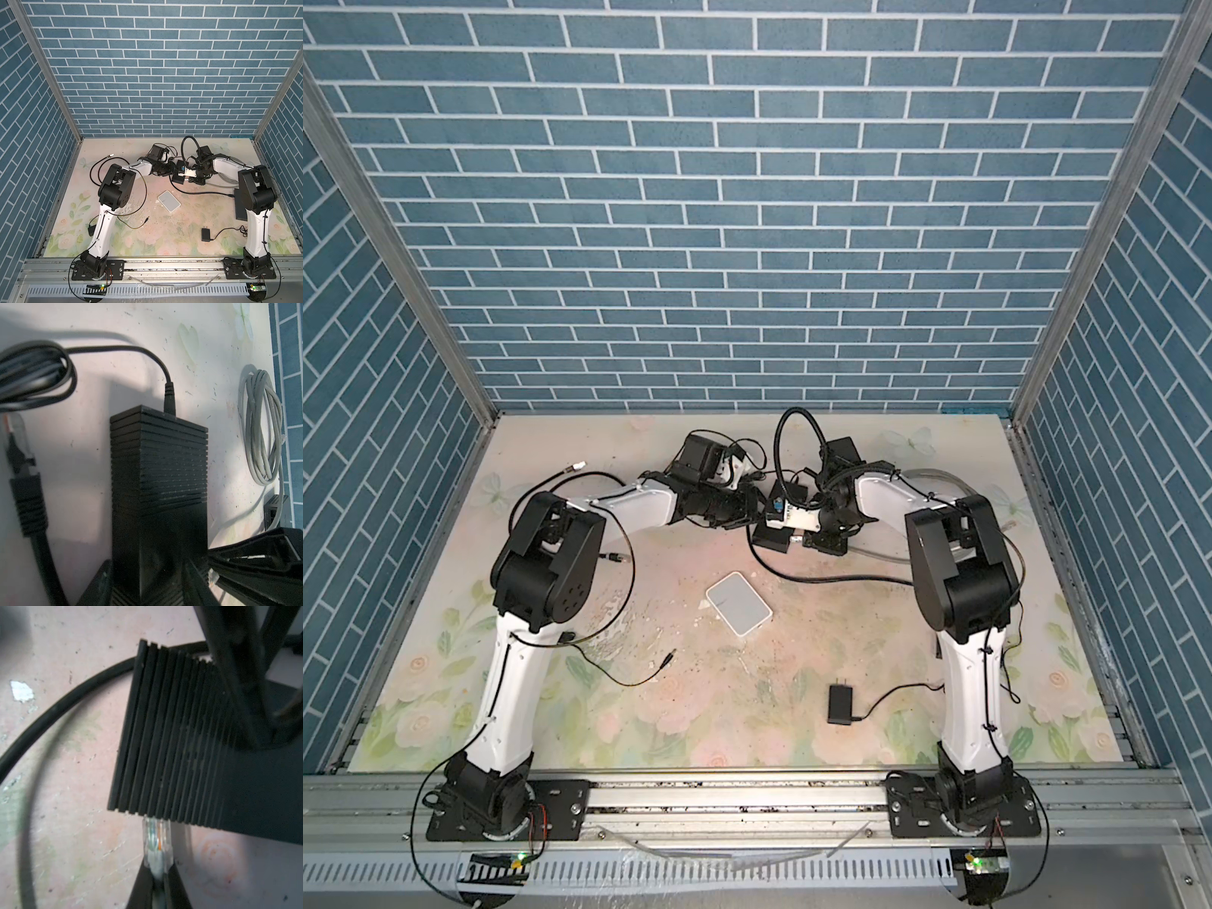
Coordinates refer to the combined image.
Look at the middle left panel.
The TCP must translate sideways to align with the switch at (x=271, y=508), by 9.3 inches to the right.
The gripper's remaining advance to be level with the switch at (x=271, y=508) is 7.3 inches.
